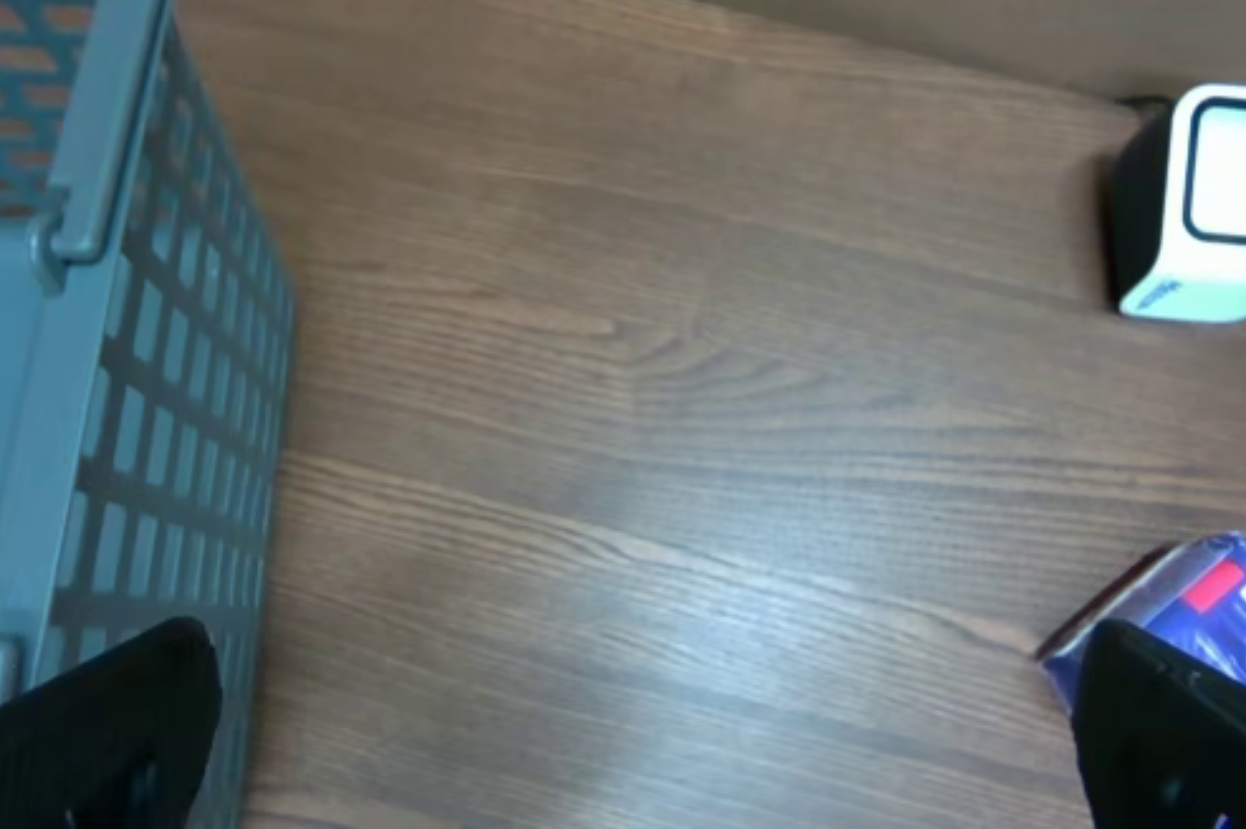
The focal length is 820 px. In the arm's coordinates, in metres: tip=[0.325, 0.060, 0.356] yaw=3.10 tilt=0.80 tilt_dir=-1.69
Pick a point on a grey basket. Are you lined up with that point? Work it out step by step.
Grey basket: at (59, 296)
Going straight down, the gripper lands at: (570, 663)
Offset right in the image ≈ -0.140 m
Offset up in the image ≈ 0.087 m
Image right, in the arm's axes = (cos(yaw), sin(yaw)) = (cos(3.10), sin(3.10)) = (-0.999, 0.042)
Image up, in the arm's axes = (-sin(yaw), cos(yaw)) = (-0.042, -0.999)
Move = offset right · image right + offset up · image up = -0.140 · (-0.999, 0.042) + 0.087 · (-0.042, -0.999) = (0.136, -0.093) m
New position = tip + move = (0.325, 0.060) + (0.136, -0.093) = (0.461, -0.033) m
Distance to move = √(0.136² + (-0.093)²) = 0.165 m
Lined up (within 0.02 m)? 0.165 ≥ 0.02, so no
